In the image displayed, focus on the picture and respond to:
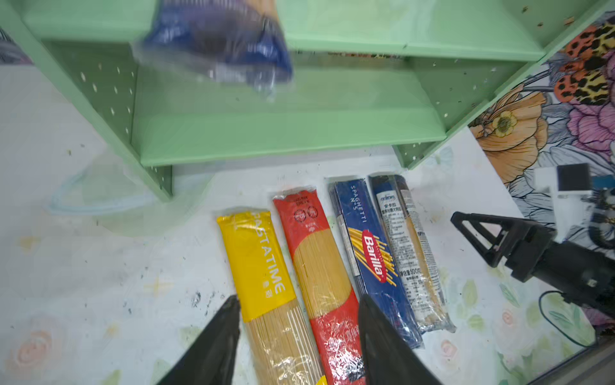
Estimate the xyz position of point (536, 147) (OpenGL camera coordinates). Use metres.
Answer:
(0.574, 0.090, -0.523)

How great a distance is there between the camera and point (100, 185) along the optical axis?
34.8 centimetres

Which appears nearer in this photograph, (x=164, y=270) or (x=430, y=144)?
(x=164, y=270)

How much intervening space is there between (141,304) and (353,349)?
1.004 ft

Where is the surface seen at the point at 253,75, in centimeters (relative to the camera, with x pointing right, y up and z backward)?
(-2.7, 5.8, -12.0)

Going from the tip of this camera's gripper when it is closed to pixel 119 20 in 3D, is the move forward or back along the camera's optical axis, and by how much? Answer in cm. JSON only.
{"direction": "forward", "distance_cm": 4.1}

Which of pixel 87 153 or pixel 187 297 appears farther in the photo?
pixel 87 153

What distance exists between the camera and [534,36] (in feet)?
0.863

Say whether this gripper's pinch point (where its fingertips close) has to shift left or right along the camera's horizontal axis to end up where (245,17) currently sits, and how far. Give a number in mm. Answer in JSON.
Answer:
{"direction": "left", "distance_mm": 29}

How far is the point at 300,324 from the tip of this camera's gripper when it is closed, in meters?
0.260

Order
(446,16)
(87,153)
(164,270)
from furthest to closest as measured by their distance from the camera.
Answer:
(87,153)
(164,270)
(446,16)

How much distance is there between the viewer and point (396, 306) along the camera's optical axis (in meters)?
0.339

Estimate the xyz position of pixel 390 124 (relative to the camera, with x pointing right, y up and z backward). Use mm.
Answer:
(149, 97, -359)

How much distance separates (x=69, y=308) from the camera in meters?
0.280

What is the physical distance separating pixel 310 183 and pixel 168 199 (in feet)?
0.818

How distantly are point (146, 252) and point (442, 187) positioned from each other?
1.911 ft

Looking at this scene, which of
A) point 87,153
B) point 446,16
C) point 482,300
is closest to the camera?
point 446,16

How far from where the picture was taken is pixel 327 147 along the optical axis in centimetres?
31.9

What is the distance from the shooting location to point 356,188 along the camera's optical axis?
16.25 inches

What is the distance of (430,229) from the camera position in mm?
436

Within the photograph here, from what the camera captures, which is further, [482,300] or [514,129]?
[514,129]

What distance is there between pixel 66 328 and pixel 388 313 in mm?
436

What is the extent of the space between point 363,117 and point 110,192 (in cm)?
42.5

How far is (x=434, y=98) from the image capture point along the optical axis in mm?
404

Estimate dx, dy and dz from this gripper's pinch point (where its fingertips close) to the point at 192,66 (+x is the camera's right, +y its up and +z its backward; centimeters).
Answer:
(-6.2, 11.5, -2.8)

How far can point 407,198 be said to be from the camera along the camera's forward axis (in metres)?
0.430

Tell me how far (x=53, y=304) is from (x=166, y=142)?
248 mm
